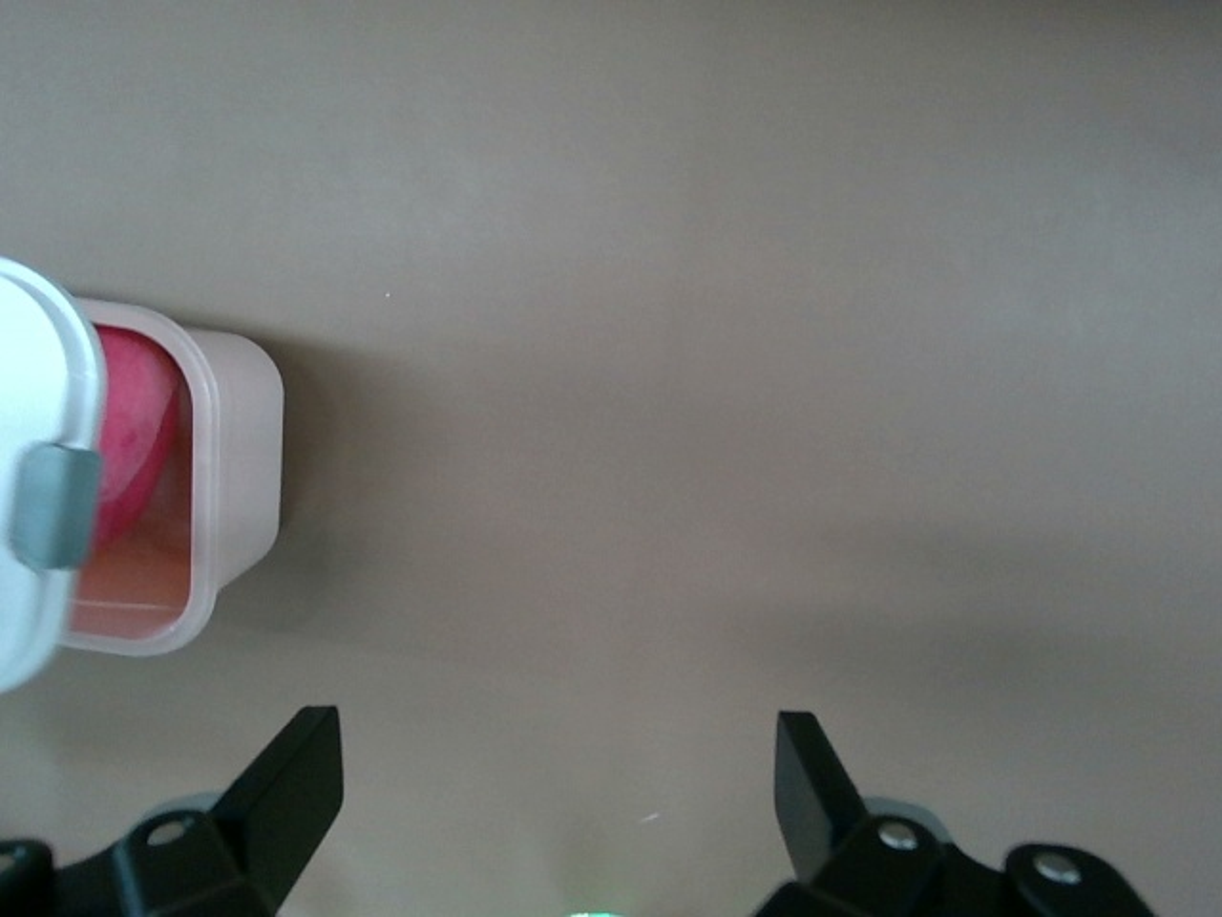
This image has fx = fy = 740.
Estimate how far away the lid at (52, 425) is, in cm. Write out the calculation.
True size ≈ 19.7 cm
Endpoints: (52, 283), (52, 652)
Apparent size = 652 - 283 = 369 px
Depth = focal length * true size / apparent size = 740 * 19.7 / 369 = 39.5 cm
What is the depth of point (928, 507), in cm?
57.6
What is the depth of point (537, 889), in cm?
66.9
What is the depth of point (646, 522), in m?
0.598
